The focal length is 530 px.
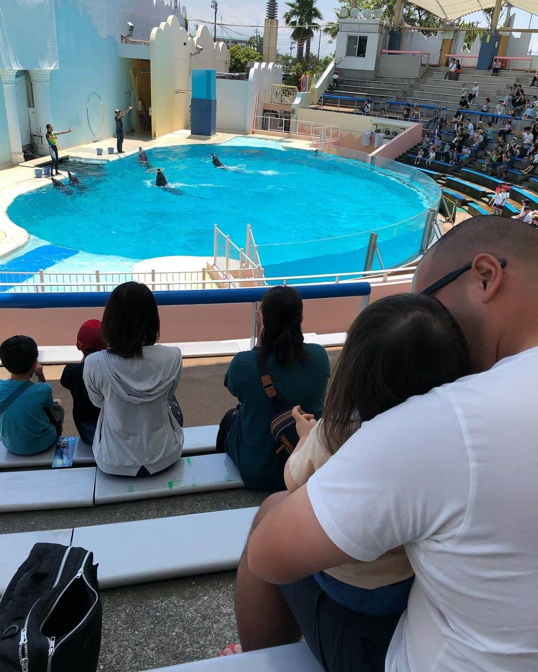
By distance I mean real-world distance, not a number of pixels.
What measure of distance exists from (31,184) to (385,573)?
46.4ft

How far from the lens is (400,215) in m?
14.4

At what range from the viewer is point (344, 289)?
3117mm

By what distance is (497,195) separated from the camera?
12.6 m

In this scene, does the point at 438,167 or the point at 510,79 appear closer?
the point at 438,167

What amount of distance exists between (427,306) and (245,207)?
45.0ft

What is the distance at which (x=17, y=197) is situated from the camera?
12273mm

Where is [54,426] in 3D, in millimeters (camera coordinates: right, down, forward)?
(-905, 384, 2221)

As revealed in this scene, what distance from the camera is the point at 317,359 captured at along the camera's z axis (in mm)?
1970

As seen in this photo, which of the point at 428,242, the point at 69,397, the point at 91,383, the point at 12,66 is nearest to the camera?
the point at 91,383

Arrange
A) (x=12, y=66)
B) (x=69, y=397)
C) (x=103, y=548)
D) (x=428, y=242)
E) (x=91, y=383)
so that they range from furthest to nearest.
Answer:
(x=12, y=66), (x=428, y=242), (x=69, y=397), (x=91, y=383), (x=103, y=548)

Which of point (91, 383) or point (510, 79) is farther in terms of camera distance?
point (510, 79)

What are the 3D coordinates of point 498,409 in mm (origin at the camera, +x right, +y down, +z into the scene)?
(279, 90, 641)

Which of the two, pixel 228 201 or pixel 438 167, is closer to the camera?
pixel 228 201

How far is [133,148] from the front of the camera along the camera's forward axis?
18.7 meters

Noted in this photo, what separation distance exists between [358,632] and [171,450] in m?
1.16

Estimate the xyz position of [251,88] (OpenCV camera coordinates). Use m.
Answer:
(-0.76, -10.70, 22.72)

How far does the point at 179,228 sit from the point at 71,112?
856cm

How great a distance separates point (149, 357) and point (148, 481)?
1.57 ft

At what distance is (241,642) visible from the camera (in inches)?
49.3

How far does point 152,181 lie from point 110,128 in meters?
7.18

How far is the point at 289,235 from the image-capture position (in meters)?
12.5

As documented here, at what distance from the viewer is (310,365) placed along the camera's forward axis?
6.39 feet
